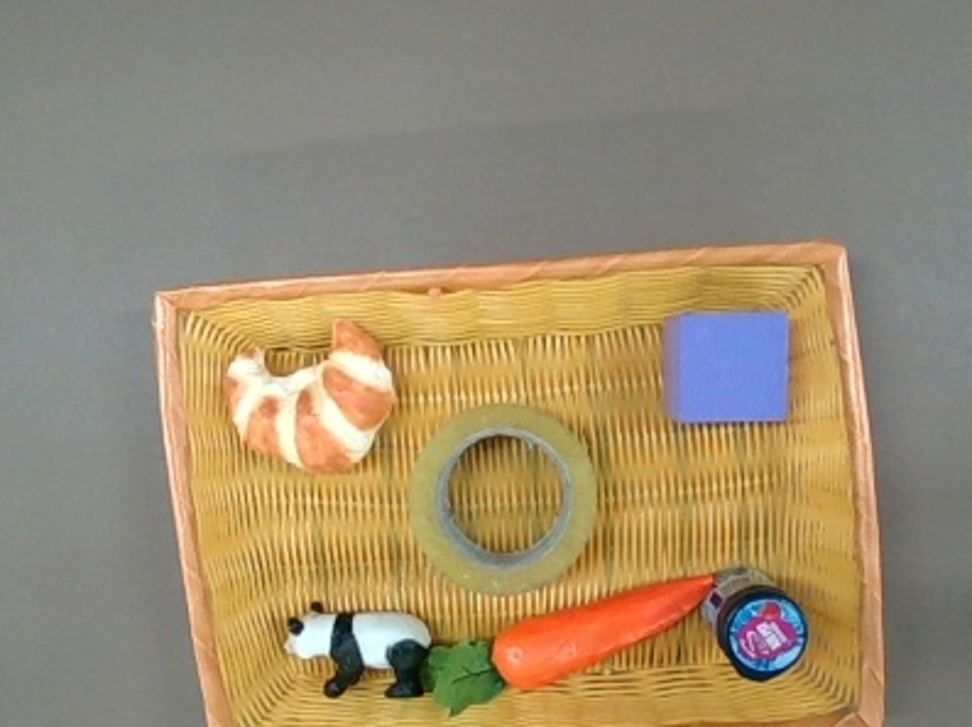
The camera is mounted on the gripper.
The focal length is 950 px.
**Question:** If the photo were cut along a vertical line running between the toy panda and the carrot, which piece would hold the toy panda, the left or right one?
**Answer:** left

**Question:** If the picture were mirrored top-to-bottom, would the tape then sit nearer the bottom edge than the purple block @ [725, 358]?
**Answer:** no

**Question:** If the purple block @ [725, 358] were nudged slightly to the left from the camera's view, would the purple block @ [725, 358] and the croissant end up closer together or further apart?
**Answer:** closer together

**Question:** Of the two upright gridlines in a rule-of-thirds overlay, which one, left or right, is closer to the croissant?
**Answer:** left

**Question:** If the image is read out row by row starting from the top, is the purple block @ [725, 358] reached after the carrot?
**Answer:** no

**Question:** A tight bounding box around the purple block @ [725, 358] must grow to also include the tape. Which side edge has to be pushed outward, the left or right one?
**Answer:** left

